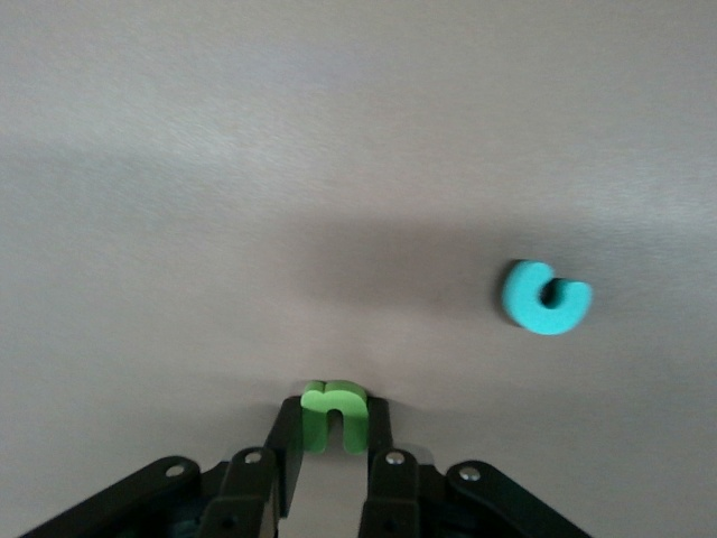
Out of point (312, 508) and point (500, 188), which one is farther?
point (312, 508)

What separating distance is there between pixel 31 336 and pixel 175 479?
95mm

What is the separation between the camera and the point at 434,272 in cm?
14.9

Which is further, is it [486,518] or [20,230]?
[20,230]

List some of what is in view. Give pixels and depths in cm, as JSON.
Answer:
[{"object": "chunky lime-green U-shaped letter", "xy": [348, 402], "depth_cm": 15.0}]

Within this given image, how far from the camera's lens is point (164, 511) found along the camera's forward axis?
0.102m

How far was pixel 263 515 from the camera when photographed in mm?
89

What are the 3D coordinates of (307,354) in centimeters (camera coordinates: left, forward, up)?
(1.9, 15.5, -2.9)

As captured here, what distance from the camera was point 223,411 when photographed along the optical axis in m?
0.160

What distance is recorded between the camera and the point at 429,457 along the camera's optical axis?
16.0 centimetres

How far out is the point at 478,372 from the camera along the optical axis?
6.06 inches

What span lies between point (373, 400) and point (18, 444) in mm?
137

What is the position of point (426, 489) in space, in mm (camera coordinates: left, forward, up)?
(-17, 111, -56)

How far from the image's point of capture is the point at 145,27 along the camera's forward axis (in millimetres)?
139

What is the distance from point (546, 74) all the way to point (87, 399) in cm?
19.7

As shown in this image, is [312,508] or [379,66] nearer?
[379,66]

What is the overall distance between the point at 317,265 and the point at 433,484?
77 millimetres

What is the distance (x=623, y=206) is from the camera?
0.143 metres
